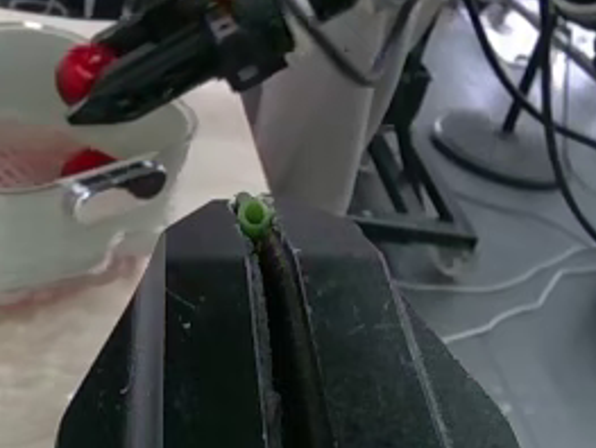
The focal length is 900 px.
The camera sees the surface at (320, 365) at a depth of 2.6 inches.
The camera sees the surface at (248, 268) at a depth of 3.1 inches.
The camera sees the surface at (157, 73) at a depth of 14.6 inches.
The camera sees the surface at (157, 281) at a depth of 3.0 inches.
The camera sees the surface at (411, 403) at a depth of 2.6 inches.
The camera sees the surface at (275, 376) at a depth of 2.7 inches.
